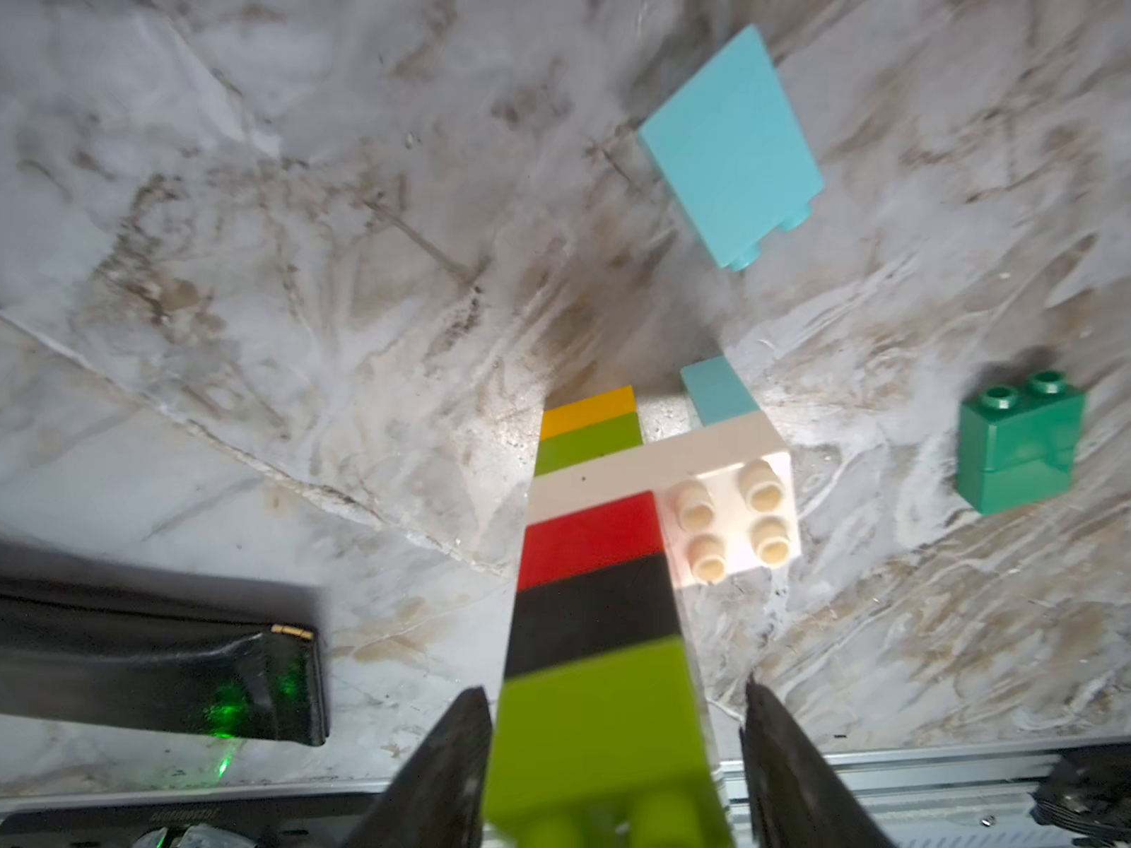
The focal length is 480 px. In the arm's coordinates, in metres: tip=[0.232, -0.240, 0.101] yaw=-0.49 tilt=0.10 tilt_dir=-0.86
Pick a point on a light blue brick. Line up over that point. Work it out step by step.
Light blue brick: at (722, 139)
Going straight down, the gripper lands at: (595, 452)
Gap right in the image ≈ 0.036 m
Gap up in the image ≈ 0.095 m
Image right, in the arm's axes = (cos(yaw), sin(yaw)) = (cos(-0.49), sin(-0.49)) = (0.882, -0.471)
Image up, in the arm's axes = (-sin(yaw), cos(yaw)) = (0.471, 0.882)
Move = gap right * image right + gap up * image up = 0.036 * (0.882, -0.471) + 0.095 * (0.471, 0.882) = (0.076, 0.067) m
Goal = tip + move = (0.232, -0.240) + (0.076, 0.067) = (0.308, -0.173) m
Length of the move = sqrt(0.076^2 + 0.067^2) = 0.101 m
Lined up before the move (within 0.02 m)? 0.101 >= 0.02, so no
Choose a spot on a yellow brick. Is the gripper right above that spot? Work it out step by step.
Yellow brick: at (609, 404)
Going straight down, the gripper lands at: (595, 452)
Gap right in the image ≈ 0.005 m
Gap up in the image ≈ 0.024 m
Image right, in the arm's axes = (cos(yaw), sin(yaw)) = (cos(-0.49), sin(-0.49)) = (0.882, -0.471)
Image up, in the arm's axes = (-sin(yaw), cos(yaw)) = (0.471, 0.882)
Move = gap right * image right + gap up * image up = 0.005 * (0.882, -0.471) + 0.024 * (0.471, 0.882) = (0.016, 0.019) m
Goal = tip + move = (0.232, -0.240) + (0.016, 0.019) = (0.248, -0.221) m
Length of the move = sqrt(0.016^2 + 0.019^2) = 0.025 m
Lined up (within 0.02 m)? 0.025 >= 0.02, so no
